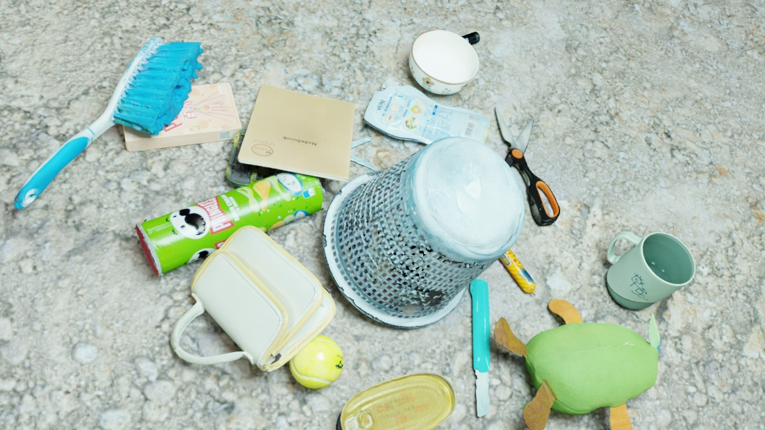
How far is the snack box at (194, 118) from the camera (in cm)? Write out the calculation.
Opposite edges: (122, 127), (237, 113)
Actual size: about 16.5 cm
Size in the image = sqrt((237 - 122)^2 + (127 - 113)^2) = 116 px
Focal length: about 640 px
Distance from the camera = focal length * actual size / size in the image = 640 * 16.5 / 116 = 91.0 cm
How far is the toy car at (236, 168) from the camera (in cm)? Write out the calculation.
Opposite edges: (237, 131), (251, 182)
Actual size: about 7.4 cm
Size in the image = sqrt((251 - 237)^2 + (182 - 131)^2) = 53 px
Distance from the camera = focal length * actual size / size in the image = 640 * 7.4 / 53 = 89.4 cm
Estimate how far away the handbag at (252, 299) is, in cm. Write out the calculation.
Opposite edges: (186, 361), (292, 256)
Actual size: about 17.8 cm
Size in the image = sqrt((292 - 186)^2 + (361 - 256)^2) = 149 px
Distance from the camera = focal length * actual size / size in the image = 640 * 17.8 / 149 = 76.5 cm
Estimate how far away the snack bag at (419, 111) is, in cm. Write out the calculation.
Opposite edges: (372, 97), (484, 142)
Actual size: about 18.9 cm
Size in the image = sqrt((484 - 372)^2 + (142 - 97)^2) = 121 px
Distance from the camera = focal length * actual size / size in the image = 640 * 18.9 / 121 = 100.0 cm
